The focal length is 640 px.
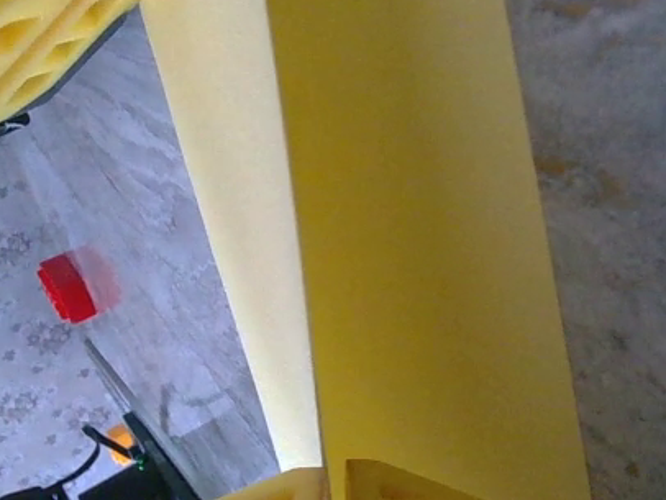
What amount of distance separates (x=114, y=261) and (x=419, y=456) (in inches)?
9.34

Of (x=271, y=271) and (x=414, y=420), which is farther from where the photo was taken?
(x=271, y=271)

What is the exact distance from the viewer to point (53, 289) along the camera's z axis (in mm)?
460

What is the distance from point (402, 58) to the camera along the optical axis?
6.8cm

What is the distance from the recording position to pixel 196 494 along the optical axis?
1.383 feet

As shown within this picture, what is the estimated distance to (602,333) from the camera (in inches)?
2.42

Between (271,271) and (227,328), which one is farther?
(227,328)

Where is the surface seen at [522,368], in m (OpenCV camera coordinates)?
(0.021, 0.013, 0.072)

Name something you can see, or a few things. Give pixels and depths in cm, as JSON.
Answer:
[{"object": "paper", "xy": [410, 186], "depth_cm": 7.5}, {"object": "red block", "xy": [66, 287], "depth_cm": 45.6}]

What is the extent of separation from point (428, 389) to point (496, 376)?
0.013m

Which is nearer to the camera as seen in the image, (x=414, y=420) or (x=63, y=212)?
(x=414, y=420)

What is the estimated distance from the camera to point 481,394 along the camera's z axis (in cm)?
7.9

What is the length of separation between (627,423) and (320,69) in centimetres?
5.3

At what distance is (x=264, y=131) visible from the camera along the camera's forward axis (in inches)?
3.99

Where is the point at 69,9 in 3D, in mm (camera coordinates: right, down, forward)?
(-42, -39, 102)

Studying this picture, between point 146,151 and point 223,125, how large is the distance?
0.067 m

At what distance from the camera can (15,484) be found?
74.0 cm

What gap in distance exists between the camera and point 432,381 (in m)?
0.086
